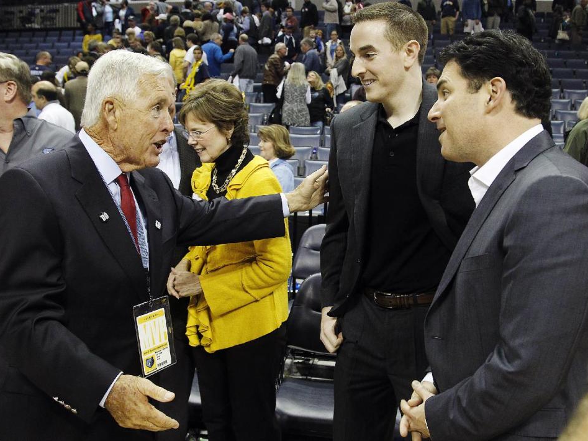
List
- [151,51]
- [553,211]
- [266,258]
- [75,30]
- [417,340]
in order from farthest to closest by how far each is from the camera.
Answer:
[75,30]
[151,51]
[266,258]
[417,340]
[553,211]

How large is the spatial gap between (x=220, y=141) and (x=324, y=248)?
61 centimetres

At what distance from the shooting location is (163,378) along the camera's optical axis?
2.45 metres

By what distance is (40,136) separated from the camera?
2.73m

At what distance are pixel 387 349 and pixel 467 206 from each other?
0.51 metres

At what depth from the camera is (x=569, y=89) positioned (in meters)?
10.9

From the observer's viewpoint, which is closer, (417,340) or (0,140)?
(417,340)

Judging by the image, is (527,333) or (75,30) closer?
(527,333)

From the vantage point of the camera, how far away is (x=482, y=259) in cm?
134

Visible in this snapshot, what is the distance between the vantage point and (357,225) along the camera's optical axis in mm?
2039

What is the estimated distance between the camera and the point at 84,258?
1.57m

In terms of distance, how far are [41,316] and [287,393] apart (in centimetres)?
164

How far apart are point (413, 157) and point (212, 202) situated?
28.3 inches

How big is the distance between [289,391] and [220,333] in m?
0.69

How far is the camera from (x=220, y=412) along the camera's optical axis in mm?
2578

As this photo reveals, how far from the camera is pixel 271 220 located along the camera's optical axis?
7.26ft

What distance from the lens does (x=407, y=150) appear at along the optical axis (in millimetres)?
2023

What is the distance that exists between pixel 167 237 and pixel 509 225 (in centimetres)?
99

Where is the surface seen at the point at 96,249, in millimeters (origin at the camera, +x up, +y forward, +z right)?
(-72, 1592, -496)

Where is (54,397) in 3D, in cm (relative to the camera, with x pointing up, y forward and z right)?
(-44, 156, -59)

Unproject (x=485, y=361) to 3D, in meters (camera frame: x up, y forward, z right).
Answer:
(-0.31, 1.38, 0.42)

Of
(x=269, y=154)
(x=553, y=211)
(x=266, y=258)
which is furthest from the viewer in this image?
(x=269, y=154)

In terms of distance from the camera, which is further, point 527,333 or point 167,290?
point 167,290
